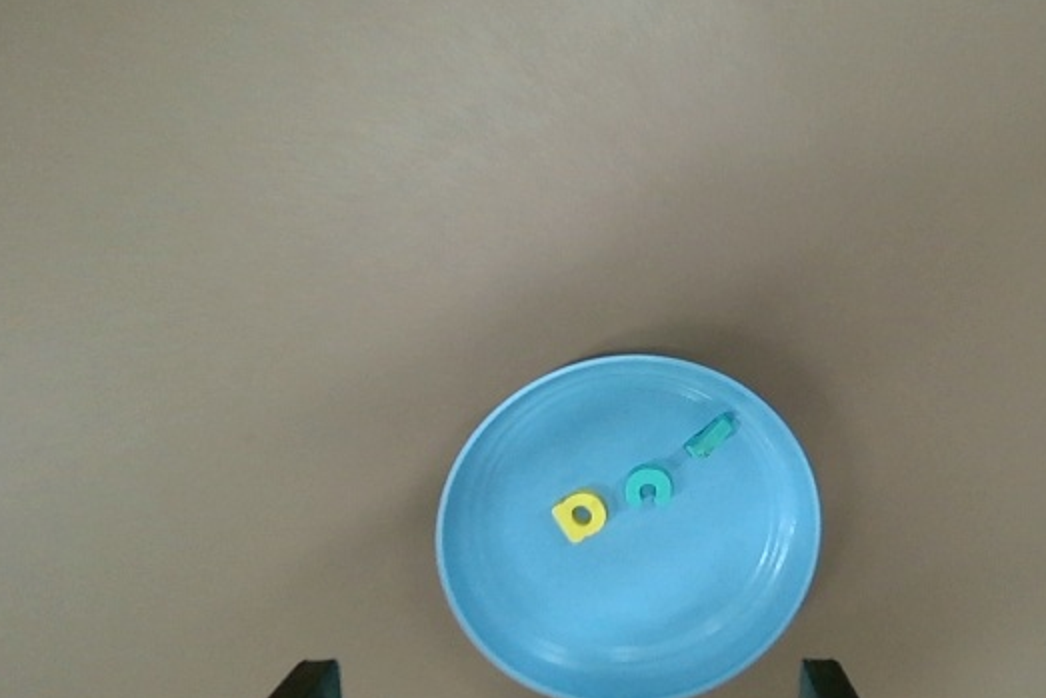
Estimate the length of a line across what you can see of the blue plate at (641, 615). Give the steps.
True size ≈ 19.6 cm
Edge pixels: (439, 532), (819, 532)
Apparent size = 819 - 439 = 380 px
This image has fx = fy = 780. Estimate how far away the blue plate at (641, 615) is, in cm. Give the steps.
Depth = focal length * true size / apparent size = 780 * 19.6 / 380 = 40.2 cm
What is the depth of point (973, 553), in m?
0.442
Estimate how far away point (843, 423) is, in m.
0.416
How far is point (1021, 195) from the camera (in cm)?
39.2
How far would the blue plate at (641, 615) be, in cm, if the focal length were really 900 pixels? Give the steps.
Depth = focal length * true size / apparent size = 900 * 19.6 / 380 = 46.4 cm
